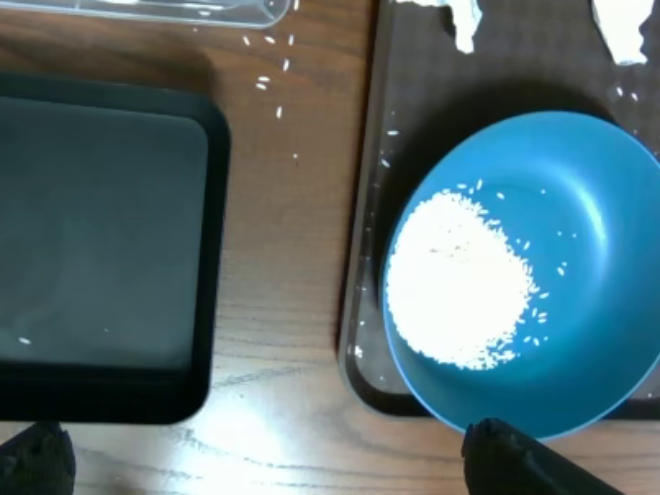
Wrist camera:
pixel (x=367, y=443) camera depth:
371 mm
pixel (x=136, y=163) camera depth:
300 mm
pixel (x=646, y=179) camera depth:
348 mm
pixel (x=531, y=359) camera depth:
388 mm
